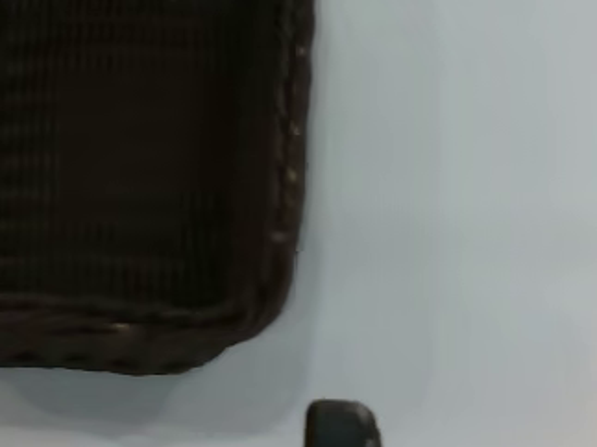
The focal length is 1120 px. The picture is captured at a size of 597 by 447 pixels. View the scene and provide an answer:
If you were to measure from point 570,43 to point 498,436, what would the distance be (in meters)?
0.230

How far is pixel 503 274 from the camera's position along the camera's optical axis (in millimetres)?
544

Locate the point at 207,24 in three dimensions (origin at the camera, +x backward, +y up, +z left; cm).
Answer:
(-60.8, 10.9, 4.9)

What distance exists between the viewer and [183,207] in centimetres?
54.8

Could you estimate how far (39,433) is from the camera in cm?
49.5

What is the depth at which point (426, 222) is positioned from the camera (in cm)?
55.7

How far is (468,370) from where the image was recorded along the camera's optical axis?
519 mm

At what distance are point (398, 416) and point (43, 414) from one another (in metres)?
0.157

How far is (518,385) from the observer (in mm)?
517

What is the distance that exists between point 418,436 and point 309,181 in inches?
5.46

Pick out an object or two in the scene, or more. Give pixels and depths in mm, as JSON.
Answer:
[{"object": "black basket", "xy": [89, 89], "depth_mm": 583}]

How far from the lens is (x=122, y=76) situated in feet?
1.930

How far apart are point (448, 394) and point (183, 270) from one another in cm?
13.3

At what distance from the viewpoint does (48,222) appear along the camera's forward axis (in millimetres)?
540

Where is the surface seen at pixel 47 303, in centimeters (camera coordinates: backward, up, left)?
(-42.7, -3.1, 9.6)
